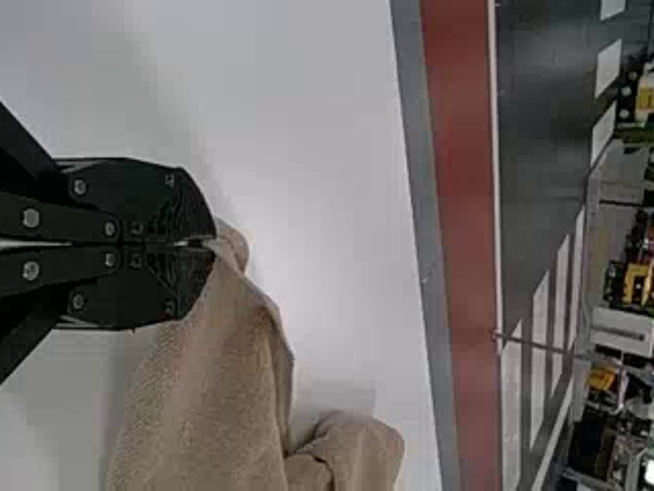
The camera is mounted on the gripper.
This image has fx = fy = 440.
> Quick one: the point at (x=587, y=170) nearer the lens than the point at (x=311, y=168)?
No
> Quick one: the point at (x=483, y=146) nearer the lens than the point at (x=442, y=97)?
No
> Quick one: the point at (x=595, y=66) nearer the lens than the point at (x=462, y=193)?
No
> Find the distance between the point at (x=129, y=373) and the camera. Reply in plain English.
1 foot, roughly.
